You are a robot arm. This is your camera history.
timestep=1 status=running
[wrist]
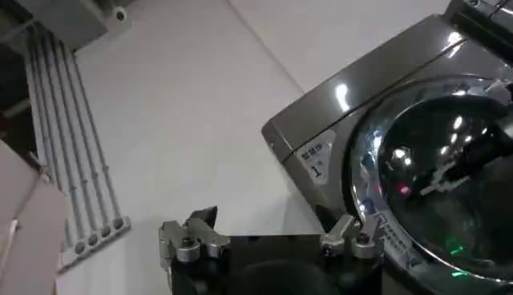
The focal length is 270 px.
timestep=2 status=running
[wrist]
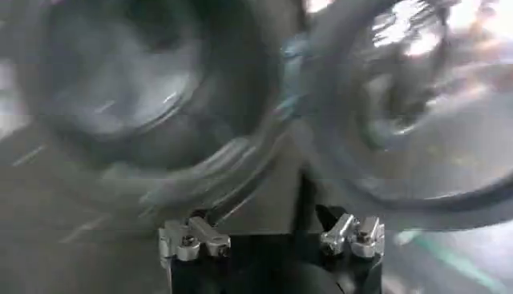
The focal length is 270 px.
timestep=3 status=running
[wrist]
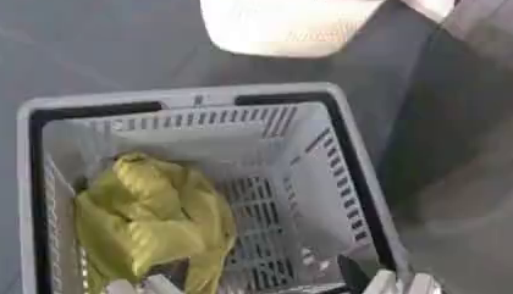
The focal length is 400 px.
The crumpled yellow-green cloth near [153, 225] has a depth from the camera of 0.53 m.
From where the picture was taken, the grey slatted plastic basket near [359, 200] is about 0.53 m away.
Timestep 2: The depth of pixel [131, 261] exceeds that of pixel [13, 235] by 0.11 m.
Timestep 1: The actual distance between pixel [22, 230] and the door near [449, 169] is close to 1.45 m.
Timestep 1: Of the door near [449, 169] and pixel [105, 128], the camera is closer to the door near [449, 169].
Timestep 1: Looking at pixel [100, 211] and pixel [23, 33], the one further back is pixel [23, 33].
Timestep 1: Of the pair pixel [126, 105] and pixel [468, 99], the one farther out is pixel [126, 105].
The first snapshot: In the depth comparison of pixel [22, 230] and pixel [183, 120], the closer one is pixel [22, 230].
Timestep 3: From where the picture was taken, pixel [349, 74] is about 0.93 m away.
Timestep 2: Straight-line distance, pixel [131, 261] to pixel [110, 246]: 0.05 m.
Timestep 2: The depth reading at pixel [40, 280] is 0.39 m.
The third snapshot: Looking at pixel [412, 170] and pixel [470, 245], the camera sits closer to pixel [470, 245].
